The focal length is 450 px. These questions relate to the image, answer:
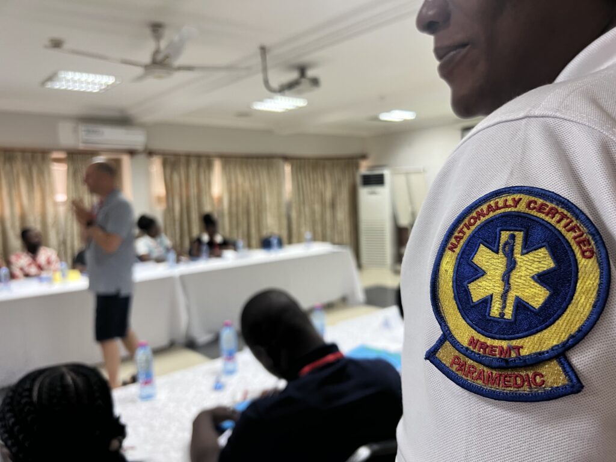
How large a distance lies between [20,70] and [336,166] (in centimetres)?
546

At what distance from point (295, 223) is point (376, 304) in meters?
2.83

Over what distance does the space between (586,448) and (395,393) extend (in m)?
0.97

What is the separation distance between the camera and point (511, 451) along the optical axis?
0.27 metres

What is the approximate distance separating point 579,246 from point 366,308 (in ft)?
16.8

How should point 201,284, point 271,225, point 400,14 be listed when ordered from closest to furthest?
point 400,14 → point 201,284 → point 271,225

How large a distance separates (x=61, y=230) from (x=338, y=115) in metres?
3.89

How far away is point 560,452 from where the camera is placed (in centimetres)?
26

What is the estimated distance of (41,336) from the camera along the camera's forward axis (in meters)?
3.27

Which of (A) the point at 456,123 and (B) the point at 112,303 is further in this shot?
(A) the point at 456,123

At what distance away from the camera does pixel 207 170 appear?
6.79m

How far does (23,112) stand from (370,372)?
18.3 ft

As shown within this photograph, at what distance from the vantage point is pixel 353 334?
2697 millimetres

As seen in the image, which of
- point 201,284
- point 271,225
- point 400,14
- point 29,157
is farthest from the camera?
point 271,225

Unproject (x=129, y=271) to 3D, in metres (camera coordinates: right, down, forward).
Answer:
(-1.19, 0.27, 3.00)

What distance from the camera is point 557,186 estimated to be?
266 millimetres

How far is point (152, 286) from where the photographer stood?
385cm

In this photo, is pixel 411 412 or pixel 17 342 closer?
pixel 411 412

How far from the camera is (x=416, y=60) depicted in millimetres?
4027

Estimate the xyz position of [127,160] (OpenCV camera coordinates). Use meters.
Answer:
(-2.44, -0.95, 6.07)

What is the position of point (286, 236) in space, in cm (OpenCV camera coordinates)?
(-38, 9, 774)

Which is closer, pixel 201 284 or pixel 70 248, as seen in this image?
pixel 201 284

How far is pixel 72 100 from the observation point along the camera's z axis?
5.17 metres
